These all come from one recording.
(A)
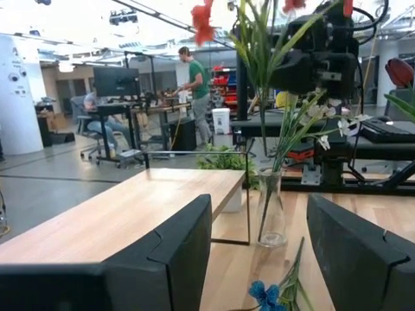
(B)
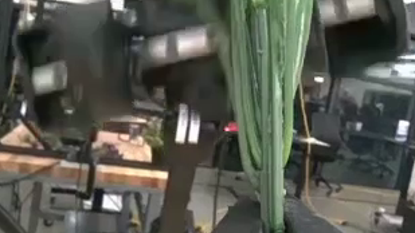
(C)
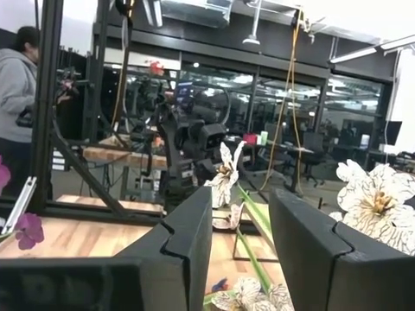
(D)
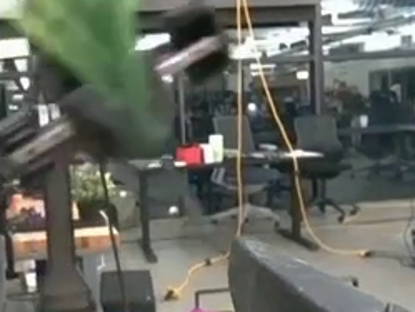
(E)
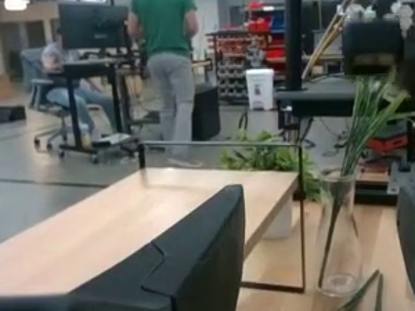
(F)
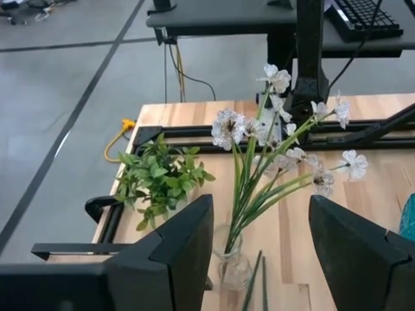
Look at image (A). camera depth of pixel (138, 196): 41 centimetres.
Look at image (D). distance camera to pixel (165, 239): 505 centimetres.
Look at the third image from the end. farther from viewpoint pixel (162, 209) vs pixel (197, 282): Pixel (162, 209).
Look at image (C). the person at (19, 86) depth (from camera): 175 centimetres.
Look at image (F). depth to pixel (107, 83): 245 centimetres.
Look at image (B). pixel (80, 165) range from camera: 170 centimetres.
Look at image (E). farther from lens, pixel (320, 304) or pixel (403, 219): Pixel (320, 304).
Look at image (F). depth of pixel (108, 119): 214 centimetres.
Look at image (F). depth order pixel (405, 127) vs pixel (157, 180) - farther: Pixel (405, 127).
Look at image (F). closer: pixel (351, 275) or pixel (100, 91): Pixel (351, 275).
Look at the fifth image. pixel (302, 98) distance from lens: 125 centimetres.
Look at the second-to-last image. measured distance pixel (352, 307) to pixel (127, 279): 47 centimetres.
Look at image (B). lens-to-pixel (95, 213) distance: 295 centimetres.
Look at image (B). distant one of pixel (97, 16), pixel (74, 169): Pixel (74, 169).
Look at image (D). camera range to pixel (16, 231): 175 centimetres.
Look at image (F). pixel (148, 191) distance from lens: 52 centimetres.
